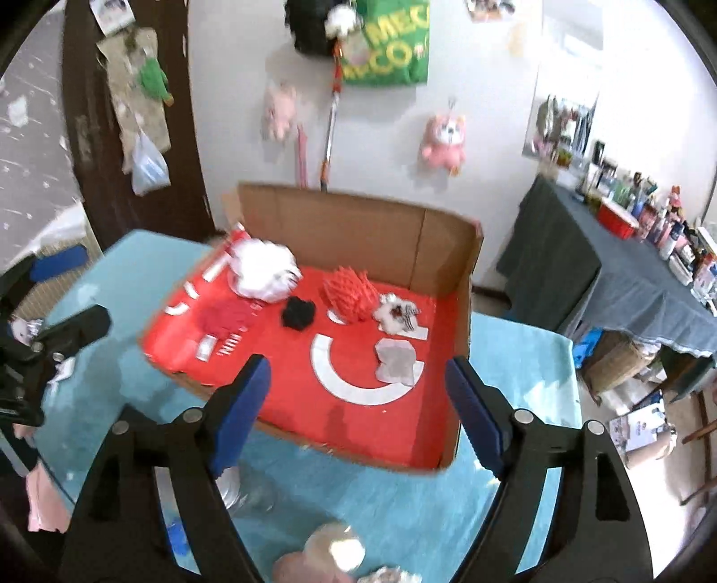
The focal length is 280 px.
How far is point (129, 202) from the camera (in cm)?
100.9
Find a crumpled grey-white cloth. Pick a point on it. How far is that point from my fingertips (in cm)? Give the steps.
Where the fingertips would meet: at (358, 362), depth ≈ 12.9 cm
Crumpled grey-white cloth: at (394, 359), depth ≈ 31.1 cm
Forward = object depth − fingertip depth = 31.1 − 12.9 = 18.2 cm
Right of the fingertips ≈ 4.3 cm
Down from the fingertips ≈ 4.9 cm
Straight-line distance = √(forward² + right² + down²) = √(18.2² + 4.3² + 4.9²) = 19.3 cm
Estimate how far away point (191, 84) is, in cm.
107.1
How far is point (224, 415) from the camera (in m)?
0.068
